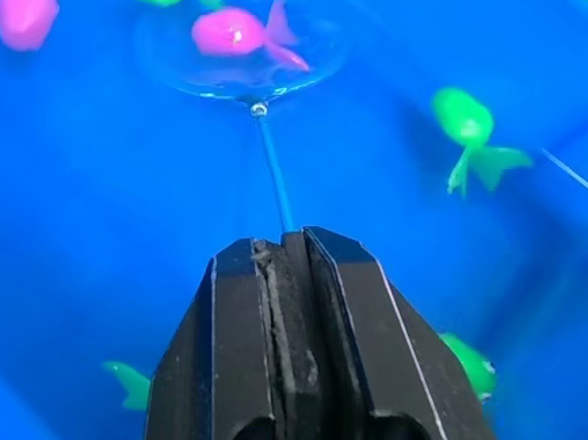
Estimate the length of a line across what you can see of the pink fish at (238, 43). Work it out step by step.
True span: about 3.4 cm
Opposite edges: (201, 50), (293, 34)
Span in the image = sqrt((293 - 201)^2 + (50 - 34)^2) = 93 px
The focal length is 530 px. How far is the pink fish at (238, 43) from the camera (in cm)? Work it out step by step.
Depth = focal length * true span / span in the image = 530 * 3.4 / 93 = 19.4 cm
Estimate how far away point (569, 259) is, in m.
0.165
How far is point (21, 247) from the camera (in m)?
0.156
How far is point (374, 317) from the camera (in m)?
0.066
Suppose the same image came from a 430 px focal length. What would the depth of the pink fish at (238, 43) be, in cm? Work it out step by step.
Depth = focal length * true span / span in the image = 430 * 3.4 / 93 = 15.7 cm
